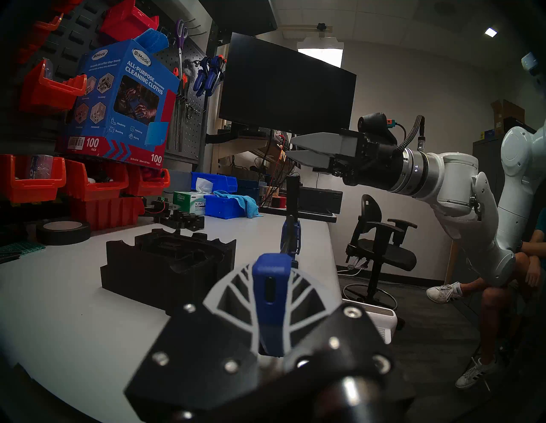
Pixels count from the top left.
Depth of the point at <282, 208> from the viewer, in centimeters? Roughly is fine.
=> 124 cm
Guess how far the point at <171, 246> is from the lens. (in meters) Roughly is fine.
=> 0.22 m
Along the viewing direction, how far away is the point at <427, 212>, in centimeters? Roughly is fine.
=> 236 cm
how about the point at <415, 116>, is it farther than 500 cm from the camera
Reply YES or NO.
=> NO
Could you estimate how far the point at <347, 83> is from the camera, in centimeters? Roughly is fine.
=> 93 cm
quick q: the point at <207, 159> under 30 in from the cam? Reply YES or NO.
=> NO
